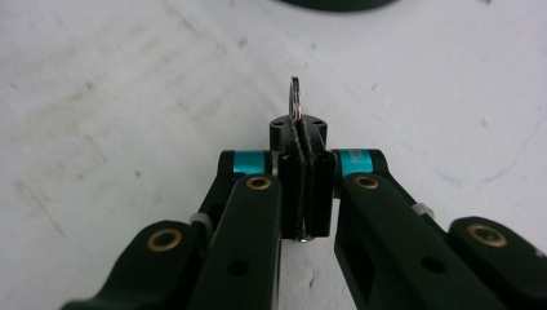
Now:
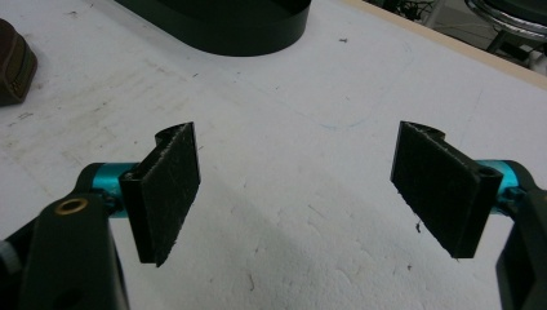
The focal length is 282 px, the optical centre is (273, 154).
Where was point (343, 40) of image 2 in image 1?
[484, 1]
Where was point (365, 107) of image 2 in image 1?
[510, 145]
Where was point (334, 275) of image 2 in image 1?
out of view
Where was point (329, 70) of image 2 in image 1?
[459, 59]
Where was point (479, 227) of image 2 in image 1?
on the gripper
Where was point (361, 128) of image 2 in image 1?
[501, 188]
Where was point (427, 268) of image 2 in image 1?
out of view
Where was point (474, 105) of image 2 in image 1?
out of view
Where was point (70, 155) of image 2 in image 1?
[28, 190]
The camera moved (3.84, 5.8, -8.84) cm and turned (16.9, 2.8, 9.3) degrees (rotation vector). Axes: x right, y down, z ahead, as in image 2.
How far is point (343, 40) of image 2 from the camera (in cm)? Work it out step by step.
Match in image 1: (484, 1)
Lens distortion: small
Corrected for the turn = (484, 1) rotated by (-16.9, -2.8, -9.3) degrees = (424, 73)
Shift in x = 424 - 343 = 81 px
Pixels from centre = 424 - 273 = 151 px
Depth = (focal length * move right - pixels from centre * move ahead) / shift = (282 * 3.84 - 151 * (-8.84)) / 81 = (1082.88 - (-1334.84)) / 81 = 2417.72 / 81 = 29.8 cm
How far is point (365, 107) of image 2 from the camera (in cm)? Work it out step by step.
Match in image 1: (510, 145)
Lens distortion: small
Corrected for the turn = (510, 145) rotated by (-16.9, -2.8, -9.3) degrees = (493, 191)
Shift in x = 493 - 365 = 128 px
Pixels from centre = 493 - 273 = 220 px
Depth = (focal length * move right - pixels from centre * move ahead) / shift = (282 * 3.84 - 220 * (-8.84)) / 128 = (1082.88 - (-1944.8)) / 128 = 3027.68 / 128 = 23.7 cm
